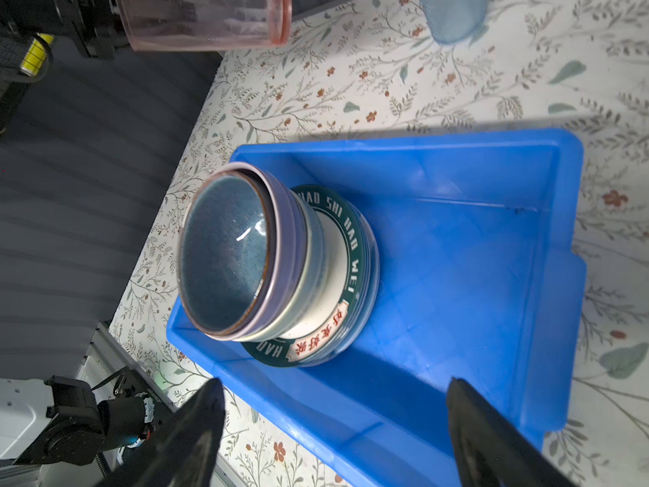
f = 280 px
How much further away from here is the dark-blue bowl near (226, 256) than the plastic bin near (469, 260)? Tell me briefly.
Roughly 6.6 cm.

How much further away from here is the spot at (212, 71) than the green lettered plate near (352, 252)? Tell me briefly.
Roughly 46.7 cm.

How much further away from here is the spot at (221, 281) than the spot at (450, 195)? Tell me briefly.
Roughly 4.2 cm.

